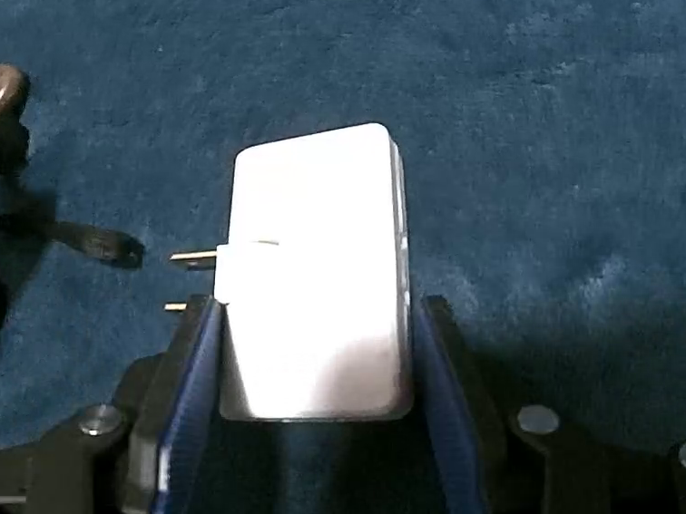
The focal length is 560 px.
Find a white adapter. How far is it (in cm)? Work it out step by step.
Pixel: (314, 293)
Opposite edges: (215, 278), (407, 269)
Size in pixels = sqrt((407 - 215)^2 + (278 - 269)^2) = 192 px
Actual size ≈ 4.1 cm
Distance = focal length * actual size / size in pixels = 560 * 4.1 / 192 = 12.0 cm
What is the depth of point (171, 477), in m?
0.071
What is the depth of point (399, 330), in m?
0.105
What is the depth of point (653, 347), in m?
0.093
